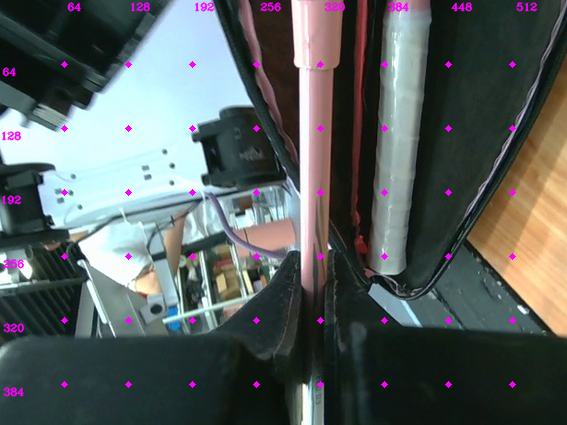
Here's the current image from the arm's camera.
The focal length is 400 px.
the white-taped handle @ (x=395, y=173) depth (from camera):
0.215 m
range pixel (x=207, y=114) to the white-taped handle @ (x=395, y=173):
0.594 m
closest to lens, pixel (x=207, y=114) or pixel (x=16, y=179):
pixel (x=16, y=179)
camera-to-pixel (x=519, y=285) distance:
0.220 m
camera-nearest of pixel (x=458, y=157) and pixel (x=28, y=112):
pixel (x=28, y=112)
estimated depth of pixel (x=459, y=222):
0.215 m
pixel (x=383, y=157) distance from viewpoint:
0.214 m
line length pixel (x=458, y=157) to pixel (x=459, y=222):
0.038 m
